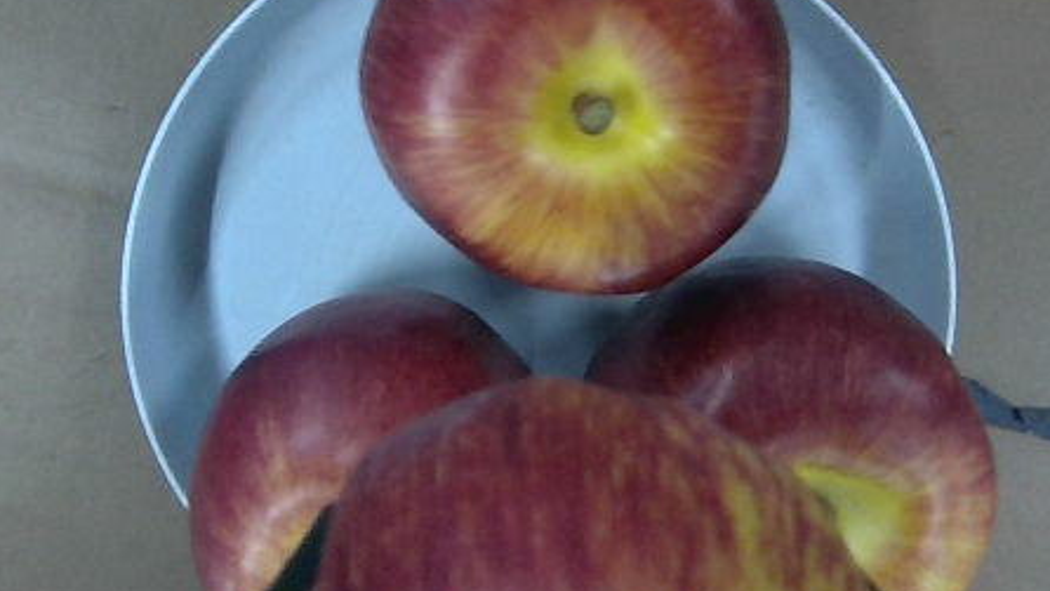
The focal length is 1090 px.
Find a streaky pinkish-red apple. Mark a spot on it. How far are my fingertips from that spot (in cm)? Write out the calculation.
Where the fingertips would meet: pixel (556, 550), depth ≈ 16.0 cm
Streaky pinkish-red apple: pixel (594, 559), depth ≈ 9.8 cm
Forward = object depth − fingertip depth = 9.8 − 16.0 = -6.2 cm
Right of the fingertips ≈ -0.1 cm
Down from the fingertips ≈ -2.2 cm
Straight-line distance = √(forward² + right² + down²) = √((-6.2)² + (-0.1)² + (-2.2)²) = 6.6 cm
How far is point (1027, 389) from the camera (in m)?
0.257
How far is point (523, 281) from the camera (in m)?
0.188
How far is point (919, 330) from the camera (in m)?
0.199
